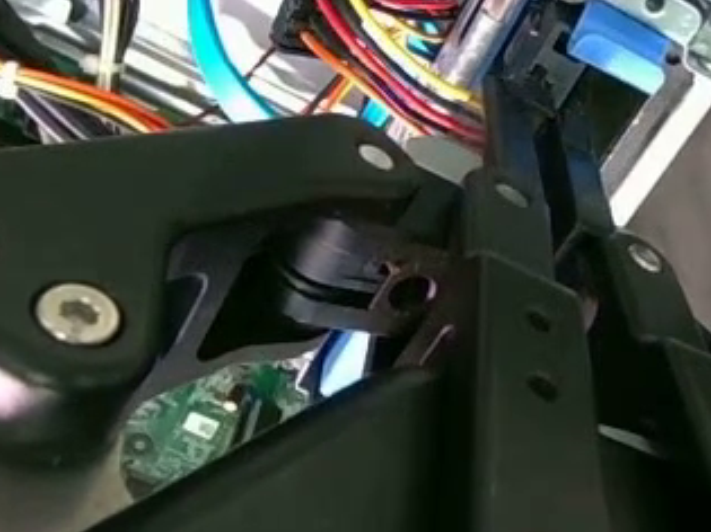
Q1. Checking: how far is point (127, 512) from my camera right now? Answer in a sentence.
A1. Along the camera's viewing axis, point (127, 512) is 68 millimetres out.

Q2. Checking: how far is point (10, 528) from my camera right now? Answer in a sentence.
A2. Along the camera's viewing axis, point (10, 528) is 70 millimetres out.

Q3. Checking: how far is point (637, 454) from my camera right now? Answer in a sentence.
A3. Along the camera's viewing axis, point (637, 454) is 91 millimetres out.

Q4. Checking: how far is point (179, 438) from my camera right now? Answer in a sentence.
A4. Along the camera's viewing axis, point (179, 438) is 404 millimetres out.

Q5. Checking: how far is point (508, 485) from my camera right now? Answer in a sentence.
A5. Along the camera's viewing axis, point (508, 485) is 71 millimetres out.

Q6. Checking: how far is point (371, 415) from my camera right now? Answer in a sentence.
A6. Along the camera's viewing axis, point (371, 415) is 82 millimetres out.

